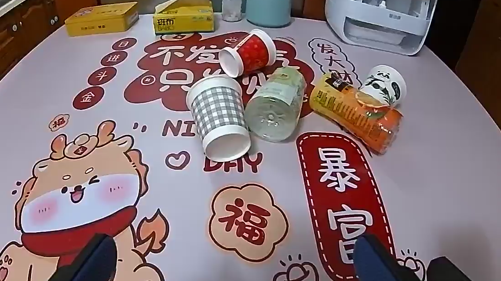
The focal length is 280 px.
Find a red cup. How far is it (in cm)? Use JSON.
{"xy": [251, 53], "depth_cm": 42.9}
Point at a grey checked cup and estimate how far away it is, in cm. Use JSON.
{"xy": [219, 117], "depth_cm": 30.4}
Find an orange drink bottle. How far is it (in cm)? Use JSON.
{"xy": [359, 112], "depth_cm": 33.5}
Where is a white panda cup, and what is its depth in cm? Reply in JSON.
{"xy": [383, 85], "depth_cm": 36.8}
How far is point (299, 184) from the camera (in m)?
0.317
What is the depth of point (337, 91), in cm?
35.4
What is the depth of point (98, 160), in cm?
32.9
